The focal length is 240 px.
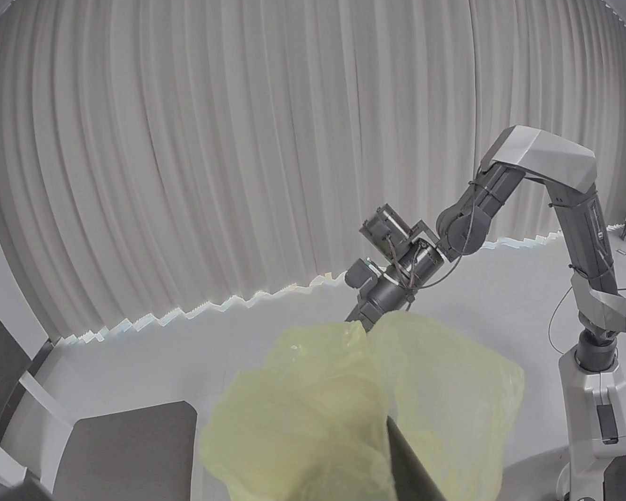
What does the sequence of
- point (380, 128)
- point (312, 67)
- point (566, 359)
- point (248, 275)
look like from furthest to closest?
1. point (248, 275)
2. point (380, 128)
3. point (312, 67)
4. point (566, 359)

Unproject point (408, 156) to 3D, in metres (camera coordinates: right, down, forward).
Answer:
(0.541, -0.568, 1.341)

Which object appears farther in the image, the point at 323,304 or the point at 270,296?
the point at 270,296

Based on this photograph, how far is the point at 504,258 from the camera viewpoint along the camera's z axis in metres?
1.484

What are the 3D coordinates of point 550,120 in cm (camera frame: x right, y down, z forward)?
(162.6, -104.1, 116.7)

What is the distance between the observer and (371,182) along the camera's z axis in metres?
1.383

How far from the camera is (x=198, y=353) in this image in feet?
3.832

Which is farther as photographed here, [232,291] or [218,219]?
[232,291]

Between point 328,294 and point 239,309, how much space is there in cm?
56.0

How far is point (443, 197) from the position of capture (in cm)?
145.3

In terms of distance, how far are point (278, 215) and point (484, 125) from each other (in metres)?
1.413

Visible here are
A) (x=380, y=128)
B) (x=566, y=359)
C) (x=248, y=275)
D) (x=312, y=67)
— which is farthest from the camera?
(x=248, y=275)

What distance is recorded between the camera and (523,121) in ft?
4.064

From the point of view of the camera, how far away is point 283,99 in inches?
47.43

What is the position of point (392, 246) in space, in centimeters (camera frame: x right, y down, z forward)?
(10.4, -0.6, 31.2)

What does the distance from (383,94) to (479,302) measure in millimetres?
1263

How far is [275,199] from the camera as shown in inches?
54.25

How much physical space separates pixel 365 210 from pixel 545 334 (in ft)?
3.895

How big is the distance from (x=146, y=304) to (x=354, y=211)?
57.35 inches

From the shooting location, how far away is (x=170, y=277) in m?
1.422

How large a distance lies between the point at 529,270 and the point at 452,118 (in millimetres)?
1136

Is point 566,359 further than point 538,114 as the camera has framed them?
No

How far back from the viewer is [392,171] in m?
1.356
